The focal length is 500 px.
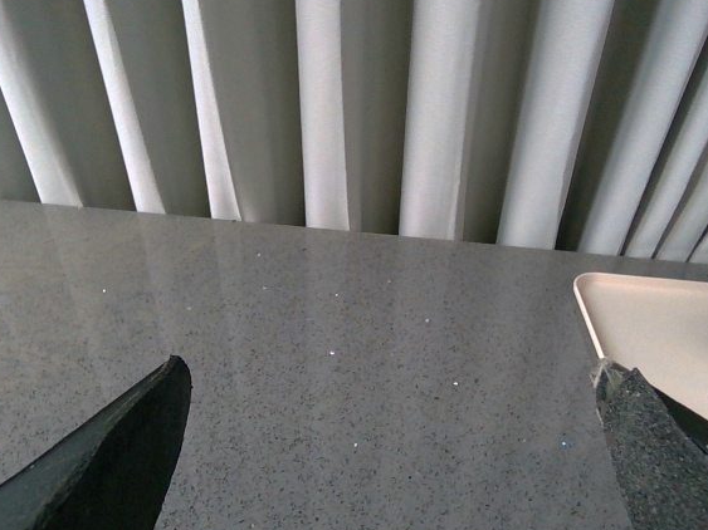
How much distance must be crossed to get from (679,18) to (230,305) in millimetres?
535

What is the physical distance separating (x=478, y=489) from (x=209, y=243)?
45.9 cm

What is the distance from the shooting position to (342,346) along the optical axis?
48.4 cm

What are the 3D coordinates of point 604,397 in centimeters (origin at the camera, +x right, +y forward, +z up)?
(4.8, 9.7, -2.6)

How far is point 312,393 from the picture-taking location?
42.8cm

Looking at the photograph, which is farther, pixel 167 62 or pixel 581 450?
pixel 167 62

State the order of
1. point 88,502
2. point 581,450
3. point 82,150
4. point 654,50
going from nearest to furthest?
point 88,502 < point 581,450 < point 654,50 < point 82,150

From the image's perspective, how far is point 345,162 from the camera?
62.9 centimetres

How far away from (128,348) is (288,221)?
32.4 cm

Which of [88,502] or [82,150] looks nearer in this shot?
[88,502]

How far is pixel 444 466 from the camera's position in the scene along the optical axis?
14.50 inches

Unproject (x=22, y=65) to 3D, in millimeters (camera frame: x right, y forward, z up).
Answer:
(-418, 619, 251)

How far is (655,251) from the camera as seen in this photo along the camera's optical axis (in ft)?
2.110

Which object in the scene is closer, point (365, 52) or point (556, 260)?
point (365, 52)

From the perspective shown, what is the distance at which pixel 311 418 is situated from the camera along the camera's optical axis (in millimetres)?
403

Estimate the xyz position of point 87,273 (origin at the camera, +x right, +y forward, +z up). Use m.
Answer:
(-0.321, 0.594, -0.010)

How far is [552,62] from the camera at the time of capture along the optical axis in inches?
21.14

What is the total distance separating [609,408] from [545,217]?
0.582 m

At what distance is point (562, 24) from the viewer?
514 mm

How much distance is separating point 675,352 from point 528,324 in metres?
0.138

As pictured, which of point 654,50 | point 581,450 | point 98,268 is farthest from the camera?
point 98,268

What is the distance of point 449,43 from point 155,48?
352 mm

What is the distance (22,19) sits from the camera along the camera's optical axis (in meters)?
0.596
